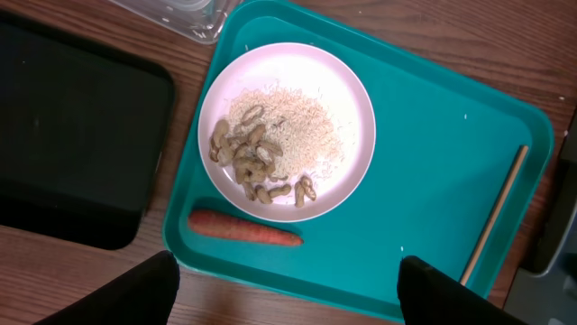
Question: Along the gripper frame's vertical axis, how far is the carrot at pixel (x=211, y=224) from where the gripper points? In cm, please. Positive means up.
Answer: -11.9

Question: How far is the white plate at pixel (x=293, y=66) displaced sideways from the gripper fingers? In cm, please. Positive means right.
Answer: 0.4

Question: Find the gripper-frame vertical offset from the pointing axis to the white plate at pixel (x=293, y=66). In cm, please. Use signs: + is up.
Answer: 2.8

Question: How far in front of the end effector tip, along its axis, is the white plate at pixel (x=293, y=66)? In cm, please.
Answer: 25.0

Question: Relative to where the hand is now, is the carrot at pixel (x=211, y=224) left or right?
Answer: left

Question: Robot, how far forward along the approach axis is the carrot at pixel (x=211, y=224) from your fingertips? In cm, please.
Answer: 17.5

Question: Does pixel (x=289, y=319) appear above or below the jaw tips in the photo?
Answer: below

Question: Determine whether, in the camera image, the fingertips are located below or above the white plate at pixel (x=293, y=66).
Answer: below

